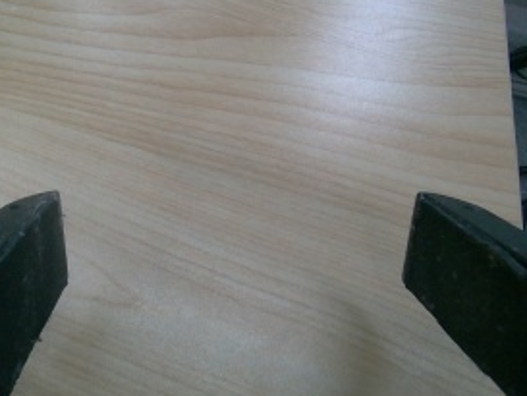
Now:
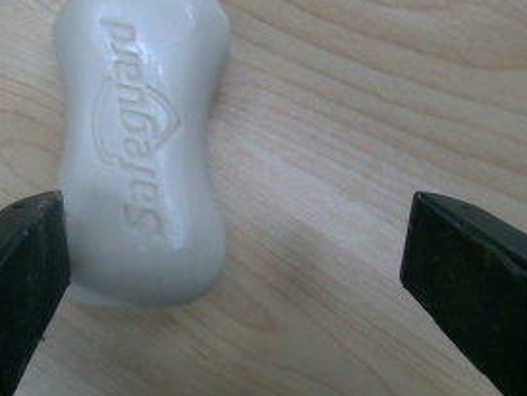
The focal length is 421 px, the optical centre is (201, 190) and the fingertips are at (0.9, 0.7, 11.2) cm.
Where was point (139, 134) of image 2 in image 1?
out of view
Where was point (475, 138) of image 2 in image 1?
[189, 78]
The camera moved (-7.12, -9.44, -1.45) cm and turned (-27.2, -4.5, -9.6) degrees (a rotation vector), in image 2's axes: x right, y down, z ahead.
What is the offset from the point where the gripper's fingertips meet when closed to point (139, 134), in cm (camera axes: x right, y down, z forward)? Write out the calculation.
In image 1: out of view, so can't triangulate
Depth by eye ≈ 10.5 cm
Right of the camera = (x - centre x) * depth / focal length = (139 - 201) * 10.5 / 421 = -1.5 cm
Down from the camera = (y - centre y) * depth / focal length = (134 - 190) * 10.5 / 421 = -1.4 cm
From the fingertips = (right, down, depth) - fingertips = (-1.5, -1.4, 10.5) - (0.9, 0.7, 11.2) = (-2.4, -2.1, -0.7) cm
Would the fingertips close on that exact spot? no
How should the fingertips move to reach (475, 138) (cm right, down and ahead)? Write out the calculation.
In image 1: (189, 78)
Lens distortion: small
Corrected for the turn = (189, 78) rotated by (27.2, 4.5, 9.6) degrees = (269, -188)
Disparity in y = -188 - 138 = -326 px
Pixels from centre = -188 - 190 = -378 px
Depth = (focal length * move down - pixels from centre * move ahead) / disparity = (421 * (-9.44) - (-378) * (-1.45)) / (-326) = (-3974.24 - 548.1) / (-326) = -4522.34 / (-326) = 13.9 cm
Right of the camera = (x - centre x) * depth / focal length = (475 - 201) * 13.9 / 421 = 9.0 cm
Down from the camera = (y - centre y) * depth / focal length = (138 - 190) * 13.9 / 421 = -1.7 cm
From the fingertips = (right, down, depth) - fingertips = (9.0, -1.7, 13.9) - (0.9, 0.7, 11.2) = (8.1, -2.4, 2.7) cm
Would the fingertips close on that exact spot? no
